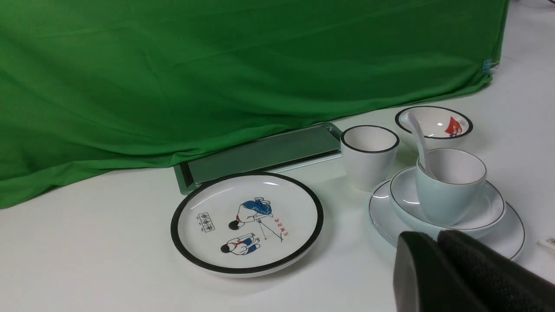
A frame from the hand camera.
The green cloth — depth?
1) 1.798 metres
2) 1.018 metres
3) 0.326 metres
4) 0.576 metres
4
